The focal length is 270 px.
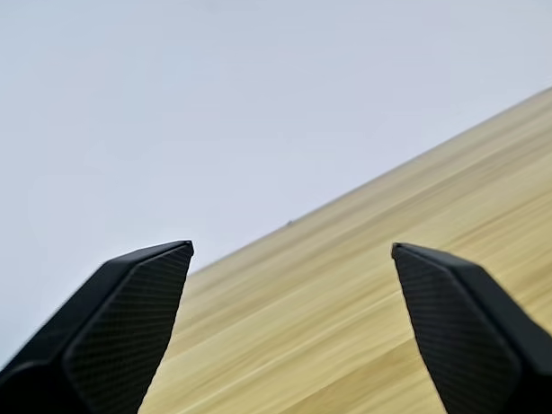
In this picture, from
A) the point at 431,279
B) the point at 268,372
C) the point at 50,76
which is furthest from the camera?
the point at 50,76

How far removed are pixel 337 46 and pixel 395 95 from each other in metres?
0.175

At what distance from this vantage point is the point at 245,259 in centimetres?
65.7

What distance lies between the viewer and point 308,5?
1.868 feet

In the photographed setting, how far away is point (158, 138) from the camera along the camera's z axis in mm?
599

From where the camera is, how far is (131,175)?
0.611 meters

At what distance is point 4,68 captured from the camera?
20.67 inches

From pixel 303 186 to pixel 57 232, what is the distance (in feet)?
1.857

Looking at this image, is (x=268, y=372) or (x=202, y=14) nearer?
(x=268, y=372)

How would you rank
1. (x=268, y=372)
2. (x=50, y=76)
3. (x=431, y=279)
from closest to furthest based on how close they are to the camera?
(x=431, y=279) < (x=268, y=372) < (x=50, y=76)

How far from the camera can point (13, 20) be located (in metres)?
0.506

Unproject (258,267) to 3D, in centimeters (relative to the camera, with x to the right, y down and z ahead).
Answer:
(-3.8, 13.1, 58.0)

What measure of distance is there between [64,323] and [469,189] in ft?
1.893

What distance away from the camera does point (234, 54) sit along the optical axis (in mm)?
575

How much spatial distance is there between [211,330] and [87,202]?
412mm

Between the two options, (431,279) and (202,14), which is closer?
(431,279)

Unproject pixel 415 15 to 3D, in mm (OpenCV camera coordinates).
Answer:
(304, -415, 608)

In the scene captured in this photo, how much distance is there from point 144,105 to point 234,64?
0.666ft

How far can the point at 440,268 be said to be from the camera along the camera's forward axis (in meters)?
0.067

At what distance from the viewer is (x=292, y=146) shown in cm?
64.1

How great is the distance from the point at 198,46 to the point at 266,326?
1.768 feet

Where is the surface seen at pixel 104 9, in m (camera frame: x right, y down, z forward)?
(-0.314, -0.362, 0.524)

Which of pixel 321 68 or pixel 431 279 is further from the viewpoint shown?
pixel 321 68
